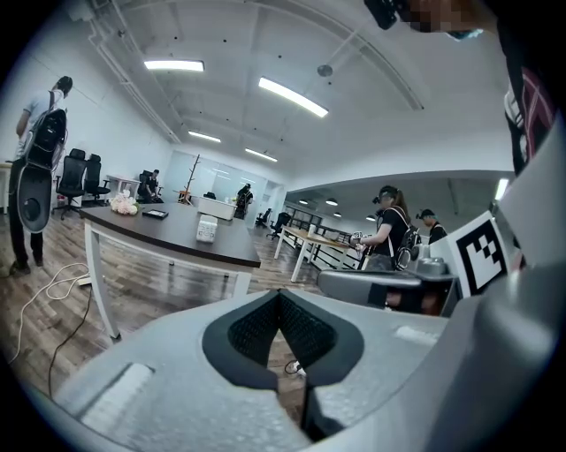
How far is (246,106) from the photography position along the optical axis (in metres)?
3.09

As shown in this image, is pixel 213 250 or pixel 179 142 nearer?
pixel 213 250

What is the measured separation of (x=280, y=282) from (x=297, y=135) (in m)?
4.22

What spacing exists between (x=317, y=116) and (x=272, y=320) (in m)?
3.86

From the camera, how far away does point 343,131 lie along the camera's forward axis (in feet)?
8.99

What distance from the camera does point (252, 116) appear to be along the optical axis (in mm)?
3543

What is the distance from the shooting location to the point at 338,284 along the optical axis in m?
0.12

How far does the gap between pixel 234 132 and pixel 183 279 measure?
542.1 cm

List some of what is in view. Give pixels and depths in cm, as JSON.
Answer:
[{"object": "container", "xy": [205, 230], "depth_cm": 48.3}]

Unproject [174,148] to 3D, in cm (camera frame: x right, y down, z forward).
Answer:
(-439.9, -314.5, 430.3)

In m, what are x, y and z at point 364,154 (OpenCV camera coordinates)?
(1.800, -1.461, 2.374)

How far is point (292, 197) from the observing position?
563.9cm

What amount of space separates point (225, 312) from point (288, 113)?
4.27 meters

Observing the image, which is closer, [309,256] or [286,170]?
[309,256]

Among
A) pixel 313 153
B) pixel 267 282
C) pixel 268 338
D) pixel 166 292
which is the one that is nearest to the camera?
pixel 268 338

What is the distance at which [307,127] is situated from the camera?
3.27m

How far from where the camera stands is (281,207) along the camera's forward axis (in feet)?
18.17

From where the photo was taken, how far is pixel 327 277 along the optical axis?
5.21 inches
